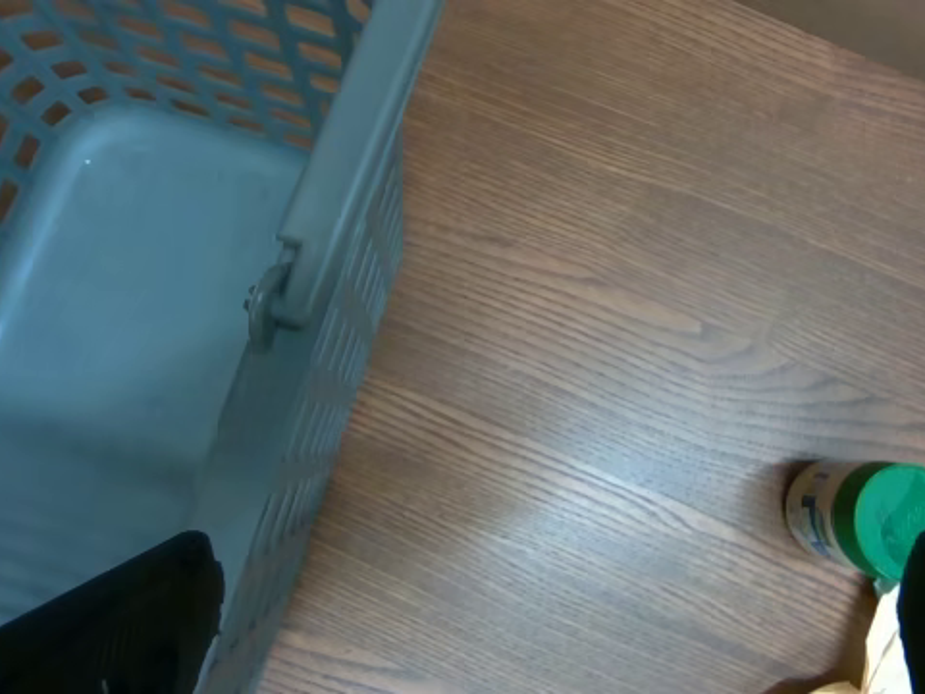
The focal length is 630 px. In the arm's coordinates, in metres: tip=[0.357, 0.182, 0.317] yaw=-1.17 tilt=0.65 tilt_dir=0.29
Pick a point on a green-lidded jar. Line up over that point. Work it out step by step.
Green-lidded jar: at (862, 507)
Spot straight below the gripper: (484, 490)
Offset right in the picture ≈ 0.173 m
Offset up in the picture ≈ -0.002 m
Picture right, in the arm's axes = (cos(yaw), sin(yaw)) = (cos(-1.17), sin(-1.17)) = (0.390, -0.921)
Picture up, in the arm's axes = (-sin(yaw), cos(yaw)) = (0.921, 0.390)
Move = offset right * picture right + offset up * picture up = 0.173 * (0.390, -0.921) + (-0.002) * (0.921, 0.390) = (0.066, -0.160) m
New position = tip + move = (0.357, 0.182) + (0.066, -0.160) = (0.423, 0.022) m
Distance to move = sqrt(0.066^2 + (-0.160)^2) = 0.173 m
Already lined up (within 0.02 m)? 0.173 >= 0.02, so no
